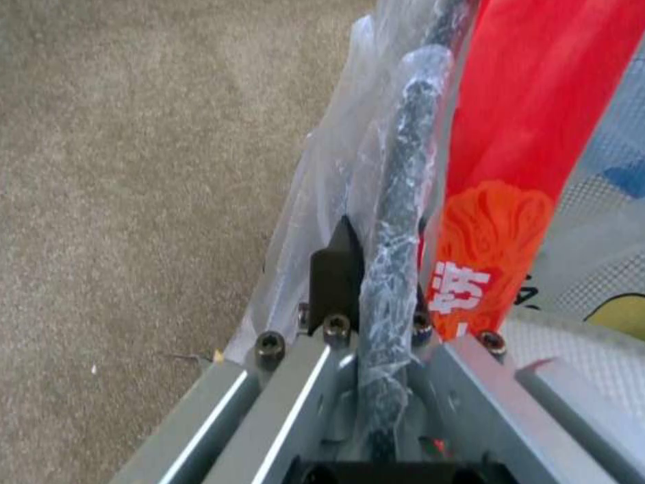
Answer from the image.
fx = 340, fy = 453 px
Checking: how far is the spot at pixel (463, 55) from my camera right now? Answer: Judging by eye, the spot at pixel (463, 55) is 9.3 centimetres from the camera.
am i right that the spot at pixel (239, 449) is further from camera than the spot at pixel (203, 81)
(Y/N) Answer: N
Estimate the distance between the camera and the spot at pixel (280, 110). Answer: The distance from the camera to the spot at pixel (280, 110) is 46.5 centimetres.
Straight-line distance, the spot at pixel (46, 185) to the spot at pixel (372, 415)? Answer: A string stretched from the spot at pixel (46, 185) to the spot at pixel (372, 415) would measure 40.2 centimetres.
